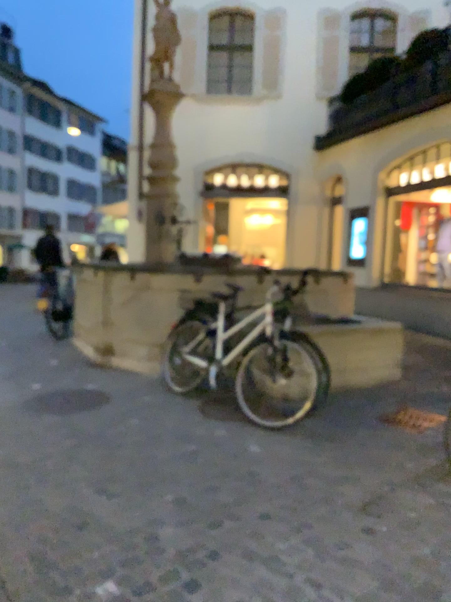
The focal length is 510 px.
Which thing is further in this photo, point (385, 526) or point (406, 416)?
point (406, 416)

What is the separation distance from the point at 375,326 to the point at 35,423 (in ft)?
10.2

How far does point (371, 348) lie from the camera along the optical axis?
480cm

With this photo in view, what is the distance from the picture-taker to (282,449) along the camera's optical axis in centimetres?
328

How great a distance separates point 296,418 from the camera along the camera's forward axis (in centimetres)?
365

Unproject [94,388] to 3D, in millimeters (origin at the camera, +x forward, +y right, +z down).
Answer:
(4680, -1202, 861)

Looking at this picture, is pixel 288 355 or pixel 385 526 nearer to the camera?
pixel 385 526

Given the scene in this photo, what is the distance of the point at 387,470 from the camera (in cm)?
299

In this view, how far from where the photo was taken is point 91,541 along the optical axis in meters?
2.28

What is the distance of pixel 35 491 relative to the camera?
2.72m

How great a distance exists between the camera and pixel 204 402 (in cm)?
429

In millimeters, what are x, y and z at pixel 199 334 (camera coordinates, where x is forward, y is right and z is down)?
(4590, -225, 357)

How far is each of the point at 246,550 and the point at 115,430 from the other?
162 centimetres

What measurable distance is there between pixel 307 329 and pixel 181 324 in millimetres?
1208

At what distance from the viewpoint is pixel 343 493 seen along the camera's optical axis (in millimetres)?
2703

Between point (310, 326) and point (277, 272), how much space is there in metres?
0.76

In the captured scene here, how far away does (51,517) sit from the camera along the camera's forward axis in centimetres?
247

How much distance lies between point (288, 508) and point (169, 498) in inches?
24.3

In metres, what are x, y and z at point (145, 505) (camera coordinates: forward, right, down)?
(2.57, -0.40, 1.07)

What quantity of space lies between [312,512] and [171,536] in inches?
27.8
